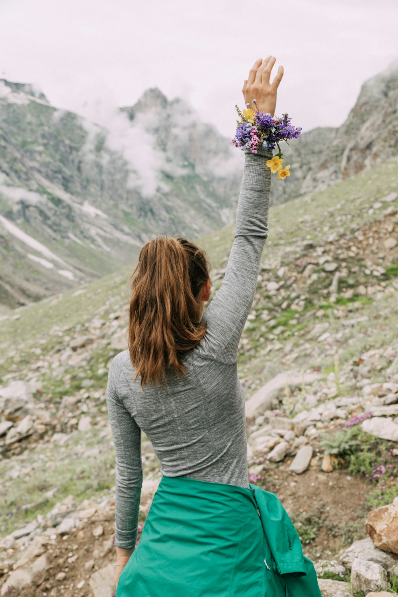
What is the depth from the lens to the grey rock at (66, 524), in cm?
566.4
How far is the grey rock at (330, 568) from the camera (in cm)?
376.4
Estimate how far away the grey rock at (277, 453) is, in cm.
551.2
